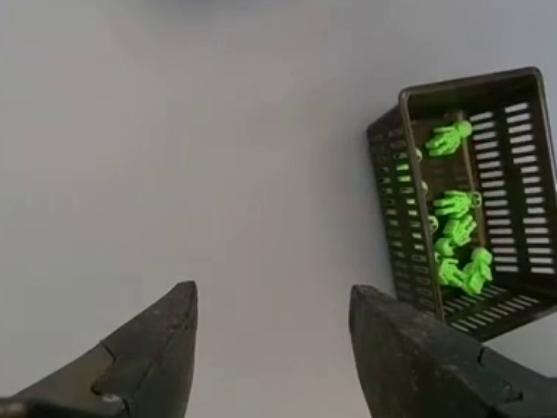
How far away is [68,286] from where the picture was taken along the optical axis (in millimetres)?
245

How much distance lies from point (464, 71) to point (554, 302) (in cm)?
17.3

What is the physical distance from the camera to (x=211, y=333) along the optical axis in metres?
0.281

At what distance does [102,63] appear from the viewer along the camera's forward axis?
0.255m

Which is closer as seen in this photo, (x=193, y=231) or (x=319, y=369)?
(x=193, y=231)

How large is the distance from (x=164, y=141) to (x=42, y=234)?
0.086 metres

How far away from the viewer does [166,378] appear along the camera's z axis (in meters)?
0.073

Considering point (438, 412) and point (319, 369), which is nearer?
point (438, 412)

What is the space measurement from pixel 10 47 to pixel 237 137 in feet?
0.443

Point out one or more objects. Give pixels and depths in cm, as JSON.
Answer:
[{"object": "green-trinket basket", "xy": [475, 199], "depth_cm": 35.4}]

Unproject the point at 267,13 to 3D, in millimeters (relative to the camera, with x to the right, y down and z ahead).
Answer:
(-8, -122, 300)

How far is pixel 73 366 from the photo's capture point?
0.208ft

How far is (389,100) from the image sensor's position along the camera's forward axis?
0.340 m

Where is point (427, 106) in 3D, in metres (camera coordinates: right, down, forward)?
(0.093, -0.065, 0.317)

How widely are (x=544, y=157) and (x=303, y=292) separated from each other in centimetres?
17.9

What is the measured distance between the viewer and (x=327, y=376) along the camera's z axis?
317 millimetres

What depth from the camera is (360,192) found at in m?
0.329

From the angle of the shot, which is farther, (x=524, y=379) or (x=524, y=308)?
(x=524, y=308)
